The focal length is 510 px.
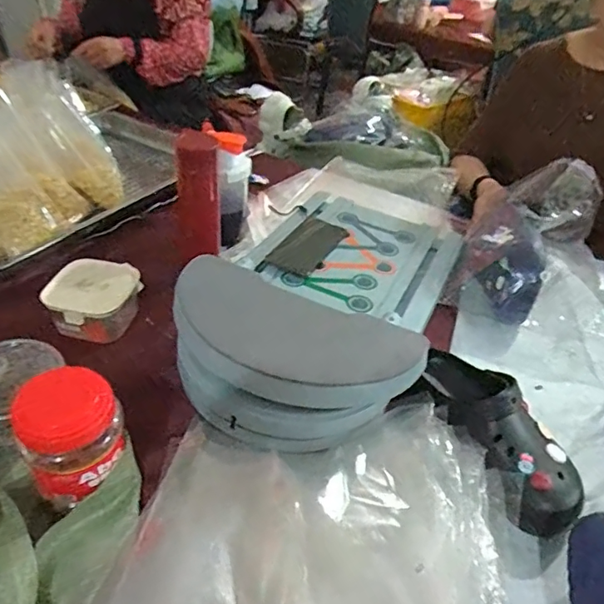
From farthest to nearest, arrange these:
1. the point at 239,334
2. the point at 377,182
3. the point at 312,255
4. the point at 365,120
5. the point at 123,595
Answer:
the point at 365,120 > the point at 377,182 > the point at 312,255 > the point at 239,334 > the point at 123,595

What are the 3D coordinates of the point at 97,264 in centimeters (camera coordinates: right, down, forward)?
(-29.1, -5.4, 72.6)

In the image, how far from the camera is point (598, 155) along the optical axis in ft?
3.575

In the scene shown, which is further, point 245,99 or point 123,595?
point 245,99

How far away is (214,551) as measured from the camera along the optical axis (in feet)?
1.642

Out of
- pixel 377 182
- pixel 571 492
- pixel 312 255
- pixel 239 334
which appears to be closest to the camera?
pixel 571 492

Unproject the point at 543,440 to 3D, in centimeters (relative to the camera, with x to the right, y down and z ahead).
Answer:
(26.5, 15.2, 55.3)

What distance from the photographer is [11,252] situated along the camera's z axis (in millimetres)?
781

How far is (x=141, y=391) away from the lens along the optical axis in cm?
67.0

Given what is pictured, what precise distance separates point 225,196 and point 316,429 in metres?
0.417

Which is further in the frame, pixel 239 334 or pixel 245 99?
pixel 245 99

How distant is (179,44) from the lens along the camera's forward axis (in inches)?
53.94

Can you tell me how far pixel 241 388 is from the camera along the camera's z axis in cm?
56.3

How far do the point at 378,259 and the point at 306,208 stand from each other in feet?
0.557

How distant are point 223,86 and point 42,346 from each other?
1861mm

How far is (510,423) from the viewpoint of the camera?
0.559 m

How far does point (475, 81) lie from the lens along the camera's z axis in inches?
95.80

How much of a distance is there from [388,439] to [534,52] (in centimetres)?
92.3

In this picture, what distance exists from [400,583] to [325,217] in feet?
1.951

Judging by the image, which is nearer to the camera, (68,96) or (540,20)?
(68,96)

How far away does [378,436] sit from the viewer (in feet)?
1.948

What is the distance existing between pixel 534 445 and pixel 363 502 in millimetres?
197

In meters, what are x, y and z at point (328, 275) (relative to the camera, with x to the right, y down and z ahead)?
(0.039, -0.039, 0.761)
